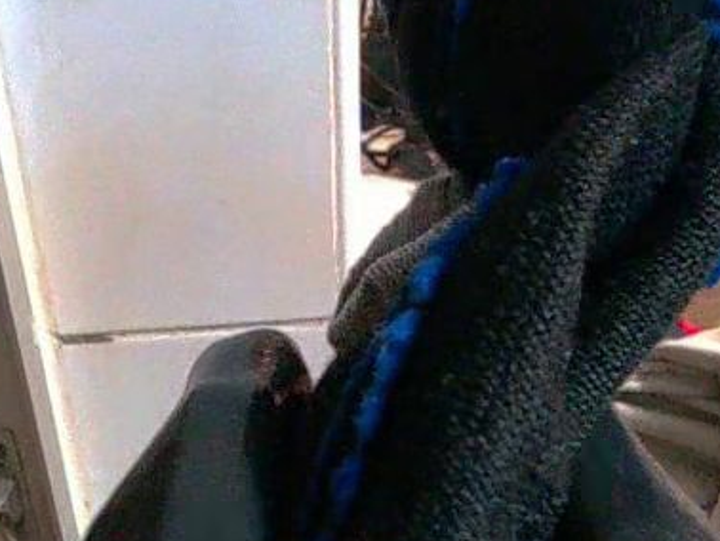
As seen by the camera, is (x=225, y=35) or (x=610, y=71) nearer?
(x=610, y=71)

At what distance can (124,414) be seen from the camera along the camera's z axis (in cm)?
31.4

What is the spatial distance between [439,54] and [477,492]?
4.5 centimetres

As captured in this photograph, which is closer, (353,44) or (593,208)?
(593,208)

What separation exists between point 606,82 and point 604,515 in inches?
1.40

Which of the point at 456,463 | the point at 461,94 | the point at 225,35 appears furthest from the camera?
the point at 225,35

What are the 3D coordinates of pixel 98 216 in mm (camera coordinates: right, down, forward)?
(-97, -20, 282)

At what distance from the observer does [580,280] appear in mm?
59

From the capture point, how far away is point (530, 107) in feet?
0.245

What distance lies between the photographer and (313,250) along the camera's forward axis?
0.301 metres

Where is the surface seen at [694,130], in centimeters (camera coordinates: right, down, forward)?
(2.7, -1.1, 6.5)

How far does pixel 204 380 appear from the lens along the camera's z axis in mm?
75

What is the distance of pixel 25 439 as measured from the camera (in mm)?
311

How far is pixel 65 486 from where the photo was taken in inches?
12.52

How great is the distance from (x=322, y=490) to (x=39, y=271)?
0.836ft

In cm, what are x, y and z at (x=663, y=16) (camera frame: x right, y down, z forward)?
(2.6, -2.2, 6.8)

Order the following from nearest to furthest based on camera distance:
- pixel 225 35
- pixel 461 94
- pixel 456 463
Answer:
pixel 456 463 < pixel 461 94 < pixel 225 35

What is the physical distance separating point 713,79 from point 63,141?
245 millimetres

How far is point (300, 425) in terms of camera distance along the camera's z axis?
0.071 m

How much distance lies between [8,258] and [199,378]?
23.6 cm

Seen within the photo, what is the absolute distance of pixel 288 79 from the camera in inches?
10.79

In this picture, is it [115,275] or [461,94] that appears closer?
[461,94]
